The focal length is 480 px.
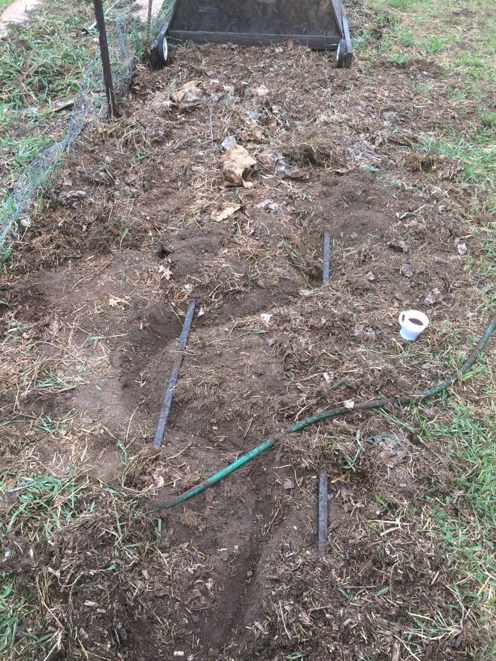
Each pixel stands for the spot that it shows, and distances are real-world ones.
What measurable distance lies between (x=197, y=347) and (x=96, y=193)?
1553 millimetres

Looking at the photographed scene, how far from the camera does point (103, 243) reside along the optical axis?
3.26 metres

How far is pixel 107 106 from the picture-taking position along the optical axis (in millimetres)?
4102

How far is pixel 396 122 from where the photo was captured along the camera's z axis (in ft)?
14.3

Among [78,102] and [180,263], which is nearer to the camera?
[180,263]

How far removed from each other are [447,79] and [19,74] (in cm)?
433

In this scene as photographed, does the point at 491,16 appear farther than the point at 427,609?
Yes

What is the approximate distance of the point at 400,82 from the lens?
4.93 m

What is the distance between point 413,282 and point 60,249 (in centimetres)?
233

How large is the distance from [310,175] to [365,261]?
3.32 feet

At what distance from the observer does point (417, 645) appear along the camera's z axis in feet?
5.92

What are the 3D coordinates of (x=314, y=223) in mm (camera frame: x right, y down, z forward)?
(479, -770, 3420)

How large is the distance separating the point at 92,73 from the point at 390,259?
333 cm

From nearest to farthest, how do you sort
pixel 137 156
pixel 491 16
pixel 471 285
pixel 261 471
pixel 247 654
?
pixel 247 654
pixel 261 471
pixel 471 285
pixel 137 156
pixel 491 16

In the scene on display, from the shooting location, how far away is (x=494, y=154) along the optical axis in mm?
4055

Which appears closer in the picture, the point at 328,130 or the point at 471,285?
the point at 471,285

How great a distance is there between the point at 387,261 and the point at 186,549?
2127mm

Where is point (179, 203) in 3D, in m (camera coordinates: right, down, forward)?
(-0.50, -0.94, 3.51)

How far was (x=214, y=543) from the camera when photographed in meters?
2.08

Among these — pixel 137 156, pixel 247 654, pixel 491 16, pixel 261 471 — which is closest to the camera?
pixel 247 654

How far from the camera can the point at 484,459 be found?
91.0 inches

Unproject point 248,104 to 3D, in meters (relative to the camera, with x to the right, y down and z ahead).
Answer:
(0.00, -2.06, 4.37)

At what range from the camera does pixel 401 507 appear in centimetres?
212
